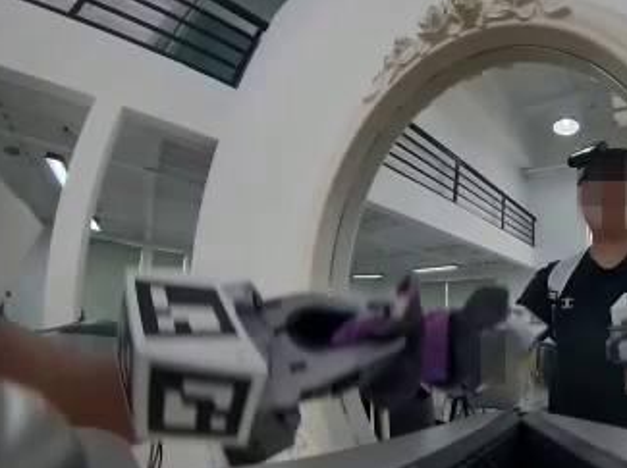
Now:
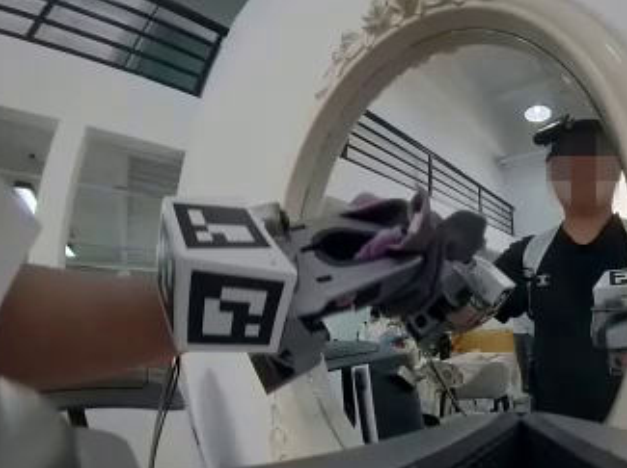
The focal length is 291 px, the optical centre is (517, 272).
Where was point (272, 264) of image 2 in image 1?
moved
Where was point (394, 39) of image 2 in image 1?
[451, 49]
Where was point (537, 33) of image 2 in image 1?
[608, 58]
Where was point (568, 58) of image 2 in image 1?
out of view
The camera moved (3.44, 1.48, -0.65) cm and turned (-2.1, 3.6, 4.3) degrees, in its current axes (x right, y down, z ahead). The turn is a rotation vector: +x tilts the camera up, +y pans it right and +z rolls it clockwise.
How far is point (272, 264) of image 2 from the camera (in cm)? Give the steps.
Match in image 1: it moved, so can't triangulate
Depth ~ 13.4 cm
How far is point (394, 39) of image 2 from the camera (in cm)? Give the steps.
Match in image 1: (451, 49)
Lens distortion: too large to triangulate
Depth ~ 30.5 cm
